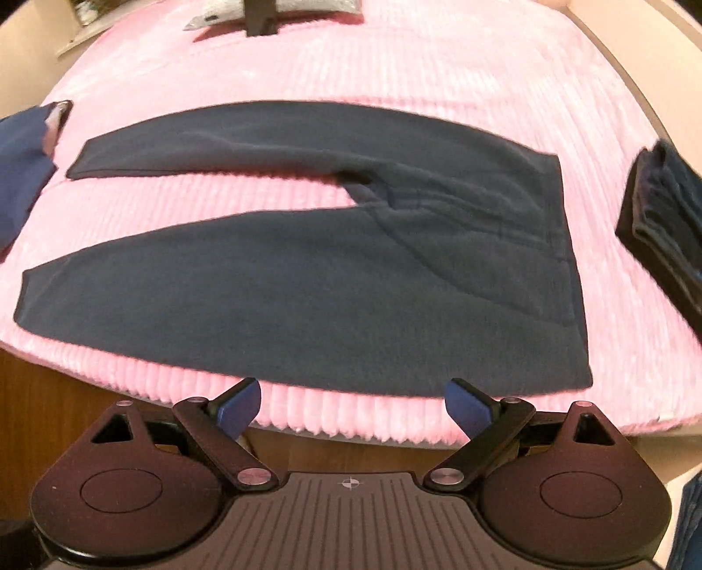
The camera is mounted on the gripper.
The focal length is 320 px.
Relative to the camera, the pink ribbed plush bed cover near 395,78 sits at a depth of 0.408 metres.
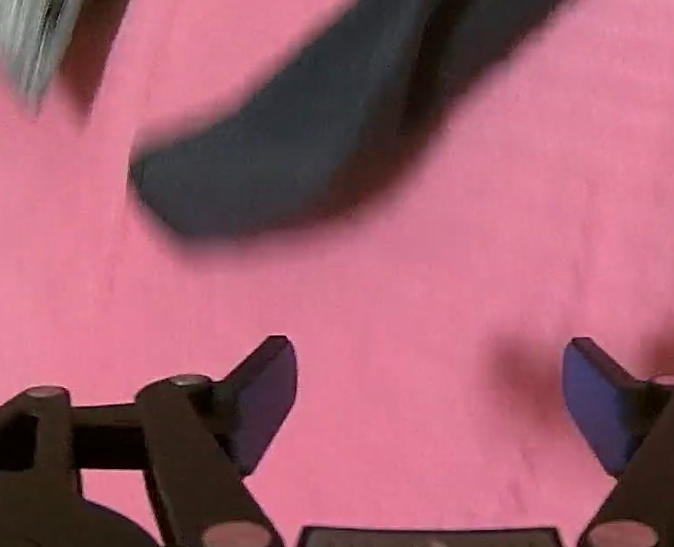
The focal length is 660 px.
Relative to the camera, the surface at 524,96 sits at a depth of 0.265 metres.
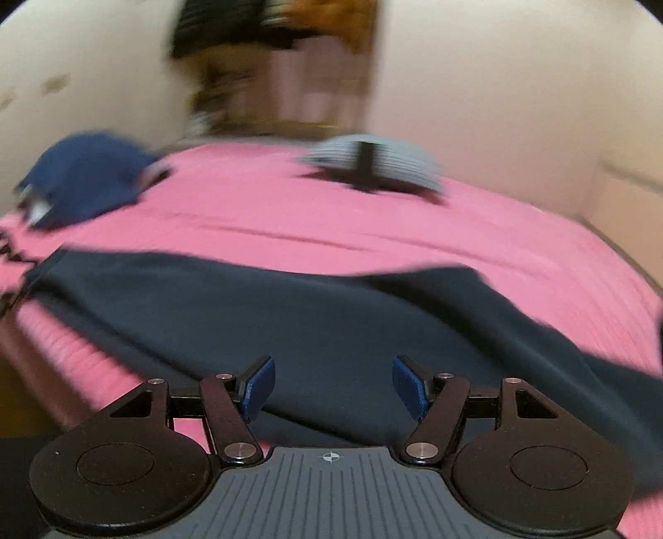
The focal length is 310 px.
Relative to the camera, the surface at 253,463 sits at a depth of 0.055 metres.
